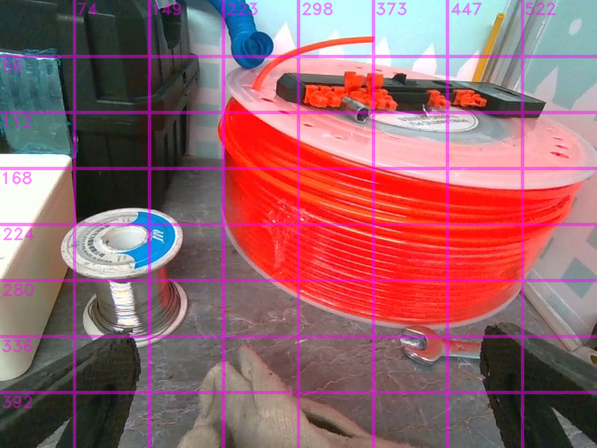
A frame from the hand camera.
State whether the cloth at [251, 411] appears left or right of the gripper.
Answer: left
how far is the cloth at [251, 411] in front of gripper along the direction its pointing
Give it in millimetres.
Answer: 25
